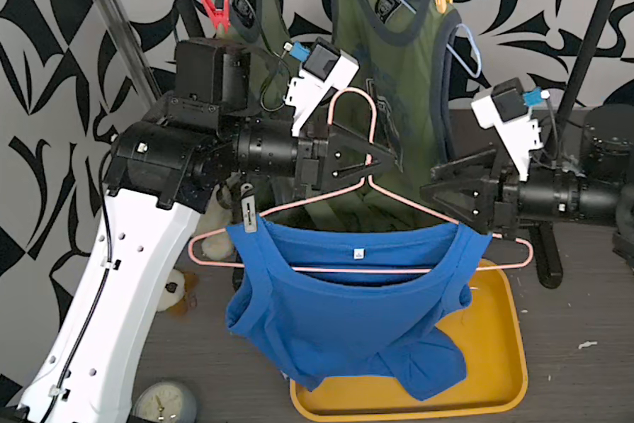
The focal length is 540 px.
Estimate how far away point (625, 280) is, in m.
0.968
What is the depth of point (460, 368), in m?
0.852
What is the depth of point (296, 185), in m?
0.510
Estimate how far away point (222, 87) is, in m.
0.492
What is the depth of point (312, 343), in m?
0.785
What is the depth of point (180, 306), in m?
0.932
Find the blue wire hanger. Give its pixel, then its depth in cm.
(464, 45), 115.8 cm
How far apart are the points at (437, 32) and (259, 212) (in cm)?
28.6
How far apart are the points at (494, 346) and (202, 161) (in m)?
0.626
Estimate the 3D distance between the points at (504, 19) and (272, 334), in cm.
75.1
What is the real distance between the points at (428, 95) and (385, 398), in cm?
48.5
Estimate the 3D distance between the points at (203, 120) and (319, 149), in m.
0.106
